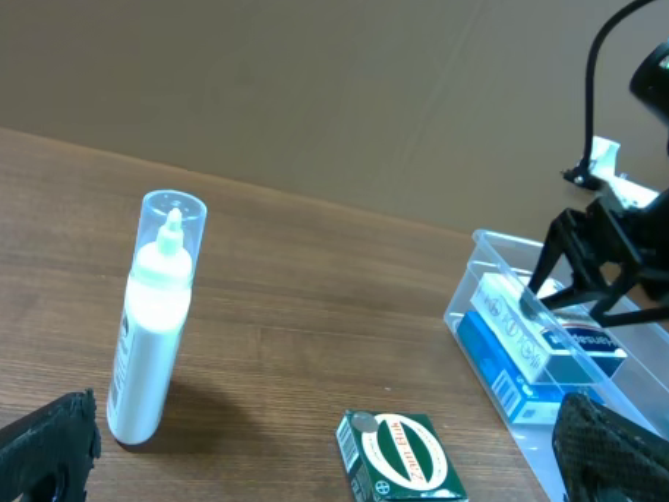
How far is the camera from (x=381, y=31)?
53.7cm

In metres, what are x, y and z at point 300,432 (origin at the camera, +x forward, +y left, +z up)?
(0.309, 0.022, -0.118)

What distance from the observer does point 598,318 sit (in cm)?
39.3

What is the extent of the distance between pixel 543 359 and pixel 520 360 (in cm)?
2.5

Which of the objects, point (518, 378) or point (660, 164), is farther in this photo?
point (660, 164)

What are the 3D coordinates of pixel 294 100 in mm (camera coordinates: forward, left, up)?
(565, 47, 180)

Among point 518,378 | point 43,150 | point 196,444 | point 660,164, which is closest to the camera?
point 196,444

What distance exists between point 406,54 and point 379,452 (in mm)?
449

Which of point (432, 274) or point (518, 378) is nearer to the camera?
point (518, 378)

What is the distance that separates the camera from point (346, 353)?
0.39 meters

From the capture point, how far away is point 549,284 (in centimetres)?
38.9

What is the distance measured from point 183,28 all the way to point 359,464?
0.46 m

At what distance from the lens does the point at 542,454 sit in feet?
1.18

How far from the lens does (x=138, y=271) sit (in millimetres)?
216

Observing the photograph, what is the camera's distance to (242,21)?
1.667ft

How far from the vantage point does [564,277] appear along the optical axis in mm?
431

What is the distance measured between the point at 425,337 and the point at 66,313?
0.30m

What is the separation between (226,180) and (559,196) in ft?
1.60

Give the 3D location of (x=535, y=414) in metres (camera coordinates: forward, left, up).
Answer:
(0.375, -0.158, -0.129)

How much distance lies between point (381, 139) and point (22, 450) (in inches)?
22.68

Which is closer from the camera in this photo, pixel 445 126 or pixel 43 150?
pixel 43 150

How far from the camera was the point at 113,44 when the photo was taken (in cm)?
49.8

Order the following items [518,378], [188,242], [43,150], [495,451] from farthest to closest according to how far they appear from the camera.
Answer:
[43,150]
[518,378]
[495,451]
[188,242]
